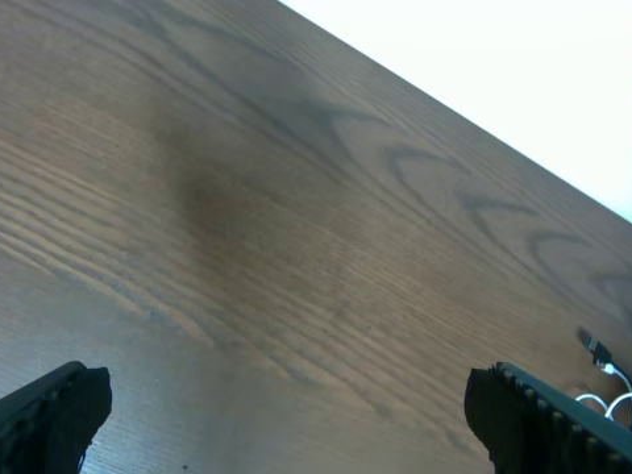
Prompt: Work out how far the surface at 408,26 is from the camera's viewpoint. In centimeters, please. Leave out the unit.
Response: 43.9

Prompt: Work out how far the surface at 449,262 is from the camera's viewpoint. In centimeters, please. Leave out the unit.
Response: 46.5

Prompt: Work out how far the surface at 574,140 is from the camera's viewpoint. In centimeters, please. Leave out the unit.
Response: 50.0

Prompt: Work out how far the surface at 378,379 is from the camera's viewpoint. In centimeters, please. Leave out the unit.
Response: 40.4

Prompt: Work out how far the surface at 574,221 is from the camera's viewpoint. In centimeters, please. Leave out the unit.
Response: 55.2

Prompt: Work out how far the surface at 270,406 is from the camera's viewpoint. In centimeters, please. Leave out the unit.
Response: 36.2

